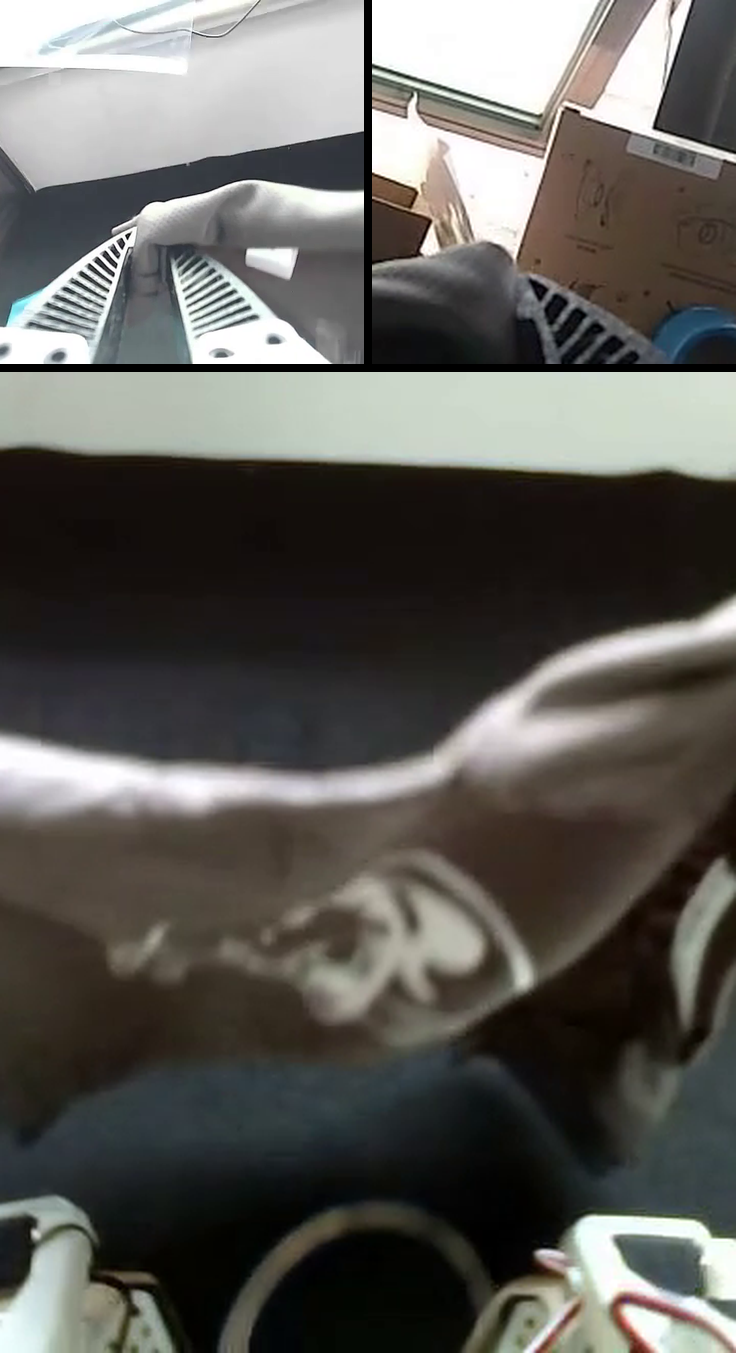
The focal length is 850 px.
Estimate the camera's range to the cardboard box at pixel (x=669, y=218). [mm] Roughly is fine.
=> 572 mm
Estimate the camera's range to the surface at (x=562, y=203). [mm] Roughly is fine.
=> 582 mm
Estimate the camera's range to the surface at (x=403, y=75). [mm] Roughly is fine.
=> 995 mm
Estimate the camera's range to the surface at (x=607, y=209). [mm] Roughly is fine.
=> 578 mm
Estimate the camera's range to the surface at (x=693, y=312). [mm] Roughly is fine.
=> 566 mm
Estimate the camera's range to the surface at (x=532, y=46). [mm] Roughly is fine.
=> 953 mm
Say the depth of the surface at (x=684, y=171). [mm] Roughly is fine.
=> 567 mm
